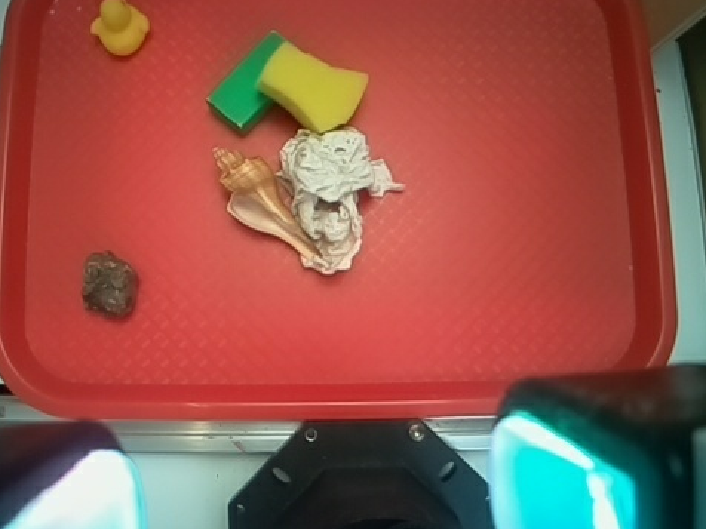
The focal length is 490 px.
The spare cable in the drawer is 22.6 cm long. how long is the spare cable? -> The spare cable is 22.6 cm long.
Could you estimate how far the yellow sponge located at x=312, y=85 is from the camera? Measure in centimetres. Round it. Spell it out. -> Twenty-eight centimetres.
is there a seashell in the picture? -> Yes, there's a spiral seashell in view.
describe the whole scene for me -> A red tray holds a few small items, seen from above. A green block, a yellow sponge-like piece, a spiral shell and some crumpled off-white material are bunched together, while a yellow toy duck and a dark brown lump sit apart on the left. Parts of the gripper show along the bottom edge, and the right side of the tray is empty.
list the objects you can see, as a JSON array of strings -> ["red tray", "yellow toy duck", "green block", "yellow sponge-like block", "spiral seashell", "crumpled off-white material", "dark brown lump", "gripper"]
